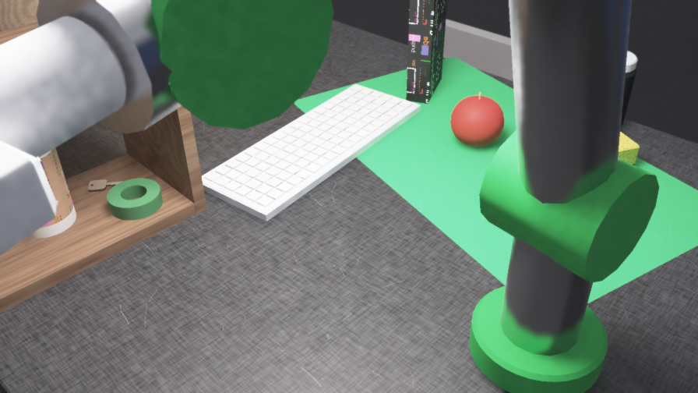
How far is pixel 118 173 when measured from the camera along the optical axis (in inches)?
35.40

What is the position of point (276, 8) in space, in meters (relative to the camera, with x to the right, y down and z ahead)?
(-0.035, -0.089, 0.318)

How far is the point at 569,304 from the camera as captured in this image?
571 millimetres

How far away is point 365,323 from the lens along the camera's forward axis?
0.690 m

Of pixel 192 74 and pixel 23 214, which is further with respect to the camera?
pixel 192 74

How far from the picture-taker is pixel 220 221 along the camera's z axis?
83.6 cm

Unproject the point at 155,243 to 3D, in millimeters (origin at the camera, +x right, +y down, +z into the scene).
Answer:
(-233, 57, 802)

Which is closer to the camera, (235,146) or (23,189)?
(23,189)

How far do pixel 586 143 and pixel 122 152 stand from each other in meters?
0.716

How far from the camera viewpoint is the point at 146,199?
816mm

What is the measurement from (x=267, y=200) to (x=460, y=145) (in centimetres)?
30.9

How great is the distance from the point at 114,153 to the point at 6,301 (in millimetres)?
316

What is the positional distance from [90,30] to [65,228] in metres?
0.574

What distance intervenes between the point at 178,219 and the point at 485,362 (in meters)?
0.421

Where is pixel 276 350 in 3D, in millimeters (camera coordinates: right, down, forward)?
(-72, 153, 662)

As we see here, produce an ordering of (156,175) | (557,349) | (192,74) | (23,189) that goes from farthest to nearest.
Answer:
1. (156,175)
2. (557,349)
3. (192,74)
4. (23,189)

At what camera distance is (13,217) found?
22.5cm

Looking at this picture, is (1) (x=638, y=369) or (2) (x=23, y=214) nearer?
(2) (x=23, y=214)

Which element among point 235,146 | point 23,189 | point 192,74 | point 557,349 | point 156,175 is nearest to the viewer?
point 23,189

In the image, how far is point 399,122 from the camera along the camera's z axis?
3.340 ft

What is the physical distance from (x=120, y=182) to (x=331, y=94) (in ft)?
1.288

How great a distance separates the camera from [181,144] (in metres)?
0.793

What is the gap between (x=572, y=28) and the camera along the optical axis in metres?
0.395
